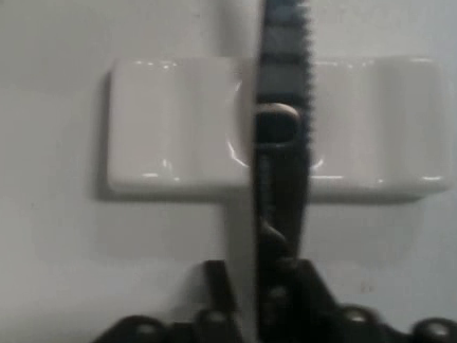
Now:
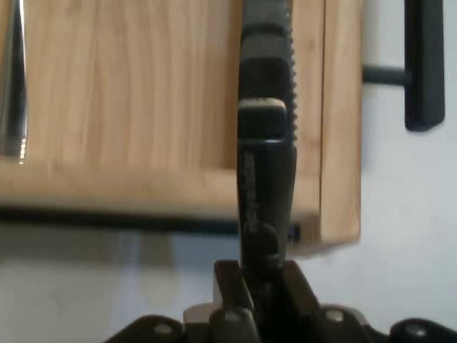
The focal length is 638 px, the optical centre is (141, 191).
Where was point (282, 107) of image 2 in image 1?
moved
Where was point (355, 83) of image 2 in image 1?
out of view
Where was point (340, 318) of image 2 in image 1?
on the gripper
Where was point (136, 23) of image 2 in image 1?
out of view
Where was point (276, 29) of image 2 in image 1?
moved
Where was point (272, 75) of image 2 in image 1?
moved
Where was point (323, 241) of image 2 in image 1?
out of view
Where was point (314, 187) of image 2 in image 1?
out of view
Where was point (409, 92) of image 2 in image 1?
out of view
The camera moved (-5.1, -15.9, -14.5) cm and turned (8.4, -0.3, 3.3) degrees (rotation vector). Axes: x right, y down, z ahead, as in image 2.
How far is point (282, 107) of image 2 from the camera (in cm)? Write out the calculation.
Same point in image 1: it moved, so can't triangulate
Depth ≈ 15.7 cm
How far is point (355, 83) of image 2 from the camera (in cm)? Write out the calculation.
Same point in image 1: out of view, so can't triangulate
Depth ≈ 28.1 cm
